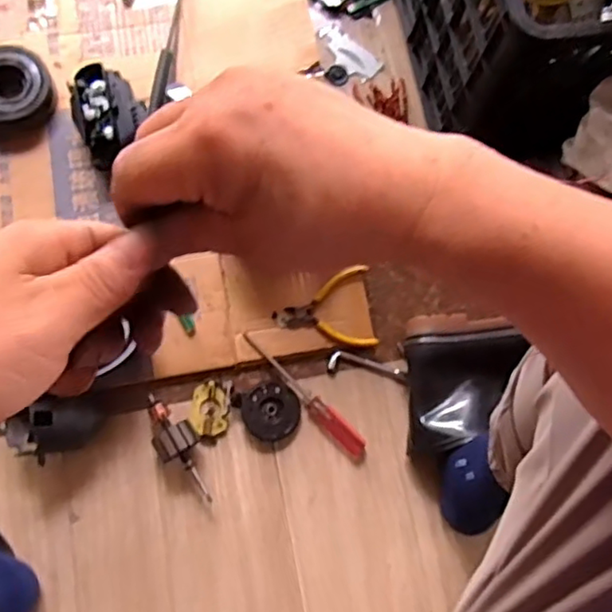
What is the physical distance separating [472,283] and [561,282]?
0.031 metres

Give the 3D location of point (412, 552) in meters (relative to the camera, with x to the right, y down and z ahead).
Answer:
(0.126, 0.293, 0.716)

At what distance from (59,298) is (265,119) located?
0.096 m

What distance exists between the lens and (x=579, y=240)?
220 millimetres

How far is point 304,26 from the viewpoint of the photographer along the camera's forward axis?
82.0cm

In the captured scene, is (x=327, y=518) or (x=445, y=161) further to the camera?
(x=327, y=518)

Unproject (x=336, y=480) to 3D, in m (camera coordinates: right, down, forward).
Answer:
(0.037, 0.209, 0.721)

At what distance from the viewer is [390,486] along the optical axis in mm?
728

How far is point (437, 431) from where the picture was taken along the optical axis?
2.259 ft

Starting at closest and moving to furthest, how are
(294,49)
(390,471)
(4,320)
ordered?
(4,320)
(390,471)
(294,49)

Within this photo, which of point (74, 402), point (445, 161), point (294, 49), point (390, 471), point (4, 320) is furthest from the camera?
point (294, 49)

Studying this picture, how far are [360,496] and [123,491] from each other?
11.06 inches

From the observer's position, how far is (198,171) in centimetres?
20.6

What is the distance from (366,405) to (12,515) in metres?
0.431

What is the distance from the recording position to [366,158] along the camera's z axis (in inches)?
8.48

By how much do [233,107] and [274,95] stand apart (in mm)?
18

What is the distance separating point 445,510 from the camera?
0.708m

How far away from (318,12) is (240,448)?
0.619 metres

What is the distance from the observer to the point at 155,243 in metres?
0.243

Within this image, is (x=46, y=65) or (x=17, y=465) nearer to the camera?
(x=17, y=465)

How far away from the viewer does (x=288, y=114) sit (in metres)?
0.210

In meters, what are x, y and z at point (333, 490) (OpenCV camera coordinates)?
(0.033, 0.220, 0.719)

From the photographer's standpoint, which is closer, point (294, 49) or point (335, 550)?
point (335, 550)
